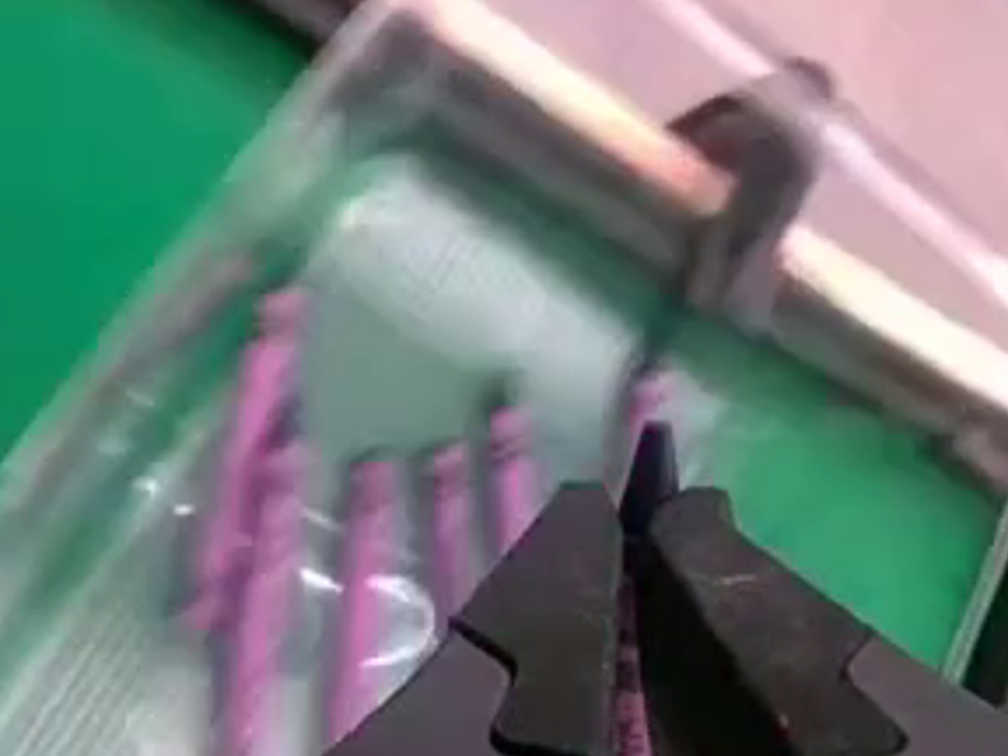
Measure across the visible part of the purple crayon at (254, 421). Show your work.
Actual span ≈ 8.1 cm
Endpoints: (206, 632), (285, 288)
Span in the image = √((285 - 206)² + (632 - 288)²) = 353 px
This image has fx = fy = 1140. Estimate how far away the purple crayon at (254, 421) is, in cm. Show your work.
Distance from the camera = focal length × actual span / span in the image = 1140 × 8.1 / 353 = 26.2 cm
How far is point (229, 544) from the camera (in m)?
0.26
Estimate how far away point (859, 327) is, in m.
0.33
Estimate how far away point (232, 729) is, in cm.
25.4
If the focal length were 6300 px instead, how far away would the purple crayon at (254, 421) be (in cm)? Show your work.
Distance from the camera = focal length × actual span / span in the image = 6300 × 8.1 / 353 = 144.6 cm
